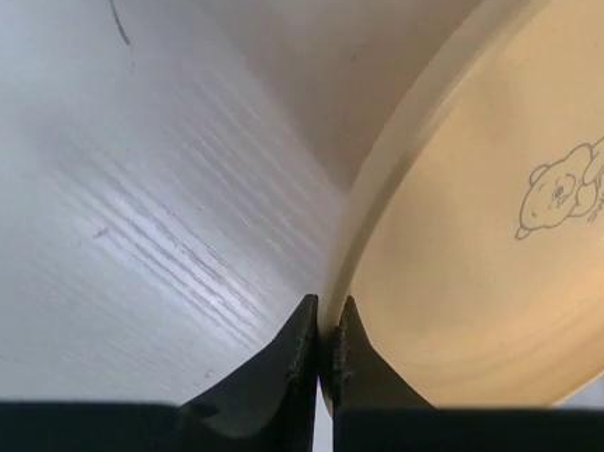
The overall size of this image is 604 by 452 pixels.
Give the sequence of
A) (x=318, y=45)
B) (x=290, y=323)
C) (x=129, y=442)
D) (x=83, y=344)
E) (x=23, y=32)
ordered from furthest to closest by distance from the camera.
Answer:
(x=83, y=344) → (x=318, y=45) → (x=23, y=32) → (x=290, y=323) → (x=129, y=442)

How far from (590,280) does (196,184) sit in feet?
0.513

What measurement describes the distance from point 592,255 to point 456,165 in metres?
0.097

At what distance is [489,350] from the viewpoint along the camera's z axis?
0.679 ft

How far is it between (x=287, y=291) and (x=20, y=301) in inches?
3.74

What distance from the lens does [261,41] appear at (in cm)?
16.4

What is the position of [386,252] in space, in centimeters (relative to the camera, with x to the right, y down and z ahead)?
(2.3, 0.7, 15.1)

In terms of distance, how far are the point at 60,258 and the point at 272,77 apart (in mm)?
92

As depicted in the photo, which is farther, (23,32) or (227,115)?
(227,115)

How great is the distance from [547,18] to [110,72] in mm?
116

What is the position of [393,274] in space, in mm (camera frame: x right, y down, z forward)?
(27, 14, 159)

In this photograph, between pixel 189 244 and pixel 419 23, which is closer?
pixel 419 23

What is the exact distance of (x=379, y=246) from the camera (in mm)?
148

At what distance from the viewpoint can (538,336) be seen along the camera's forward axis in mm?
214

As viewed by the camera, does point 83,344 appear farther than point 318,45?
Yes

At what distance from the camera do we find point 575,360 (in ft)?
0.723

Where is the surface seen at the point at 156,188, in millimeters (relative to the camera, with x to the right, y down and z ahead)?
(-47, -12, 182)

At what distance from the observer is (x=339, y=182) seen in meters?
0.199

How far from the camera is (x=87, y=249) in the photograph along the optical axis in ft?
0.621

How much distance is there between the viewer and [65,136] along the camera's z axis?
16.6 centimetres

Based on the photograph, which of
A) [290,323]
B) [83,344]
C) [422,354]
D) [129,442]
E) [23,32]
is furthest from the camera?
[83,344]

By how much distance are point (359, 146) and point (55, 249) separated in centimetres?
10.7

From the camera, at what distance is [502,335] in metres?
0.207
